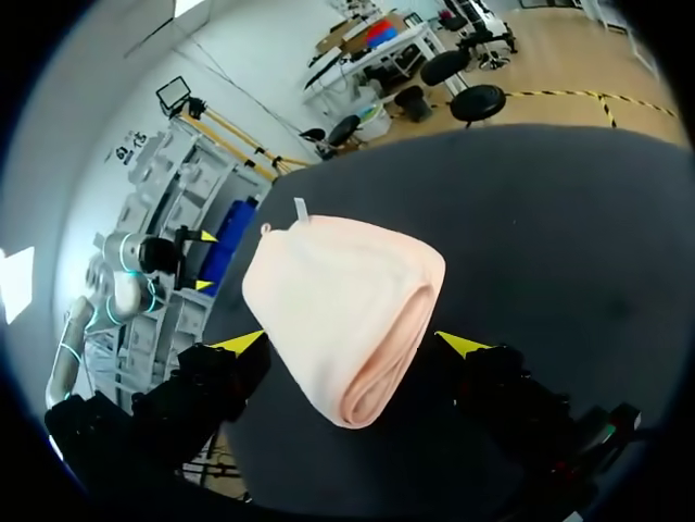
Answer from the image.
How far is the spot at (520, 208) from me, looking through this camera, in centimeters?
Approximately 15.9cm.
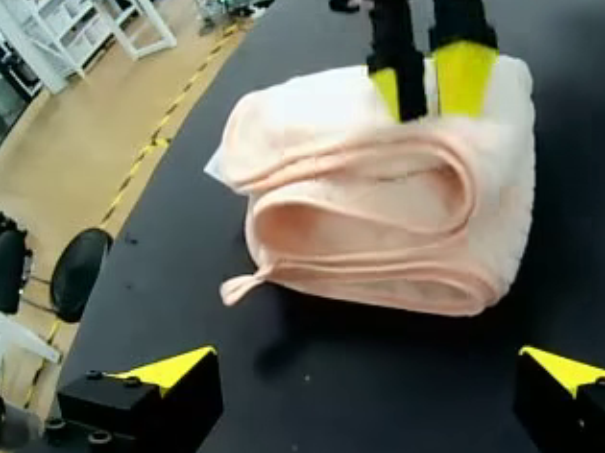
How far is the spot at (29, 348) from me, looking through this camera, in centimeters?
Approximately 142.6cm.
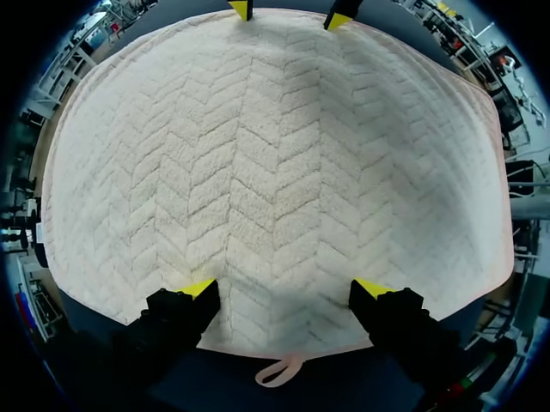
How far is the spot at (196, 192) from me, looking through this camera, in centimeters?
Approximately 9.9cm.
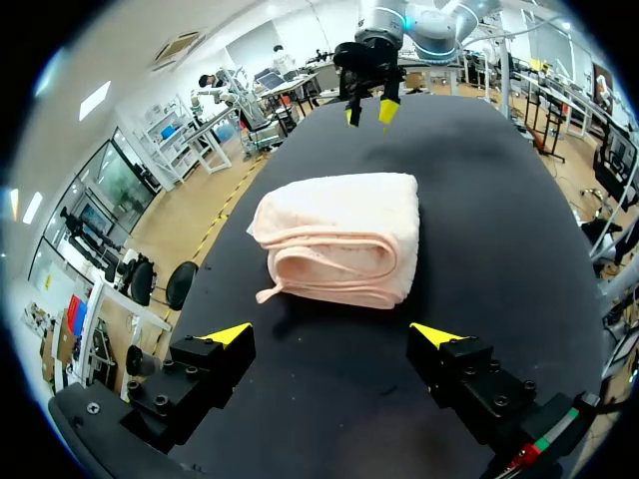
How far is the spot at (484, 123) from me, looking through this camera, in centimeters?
Approximately 36.9cm.
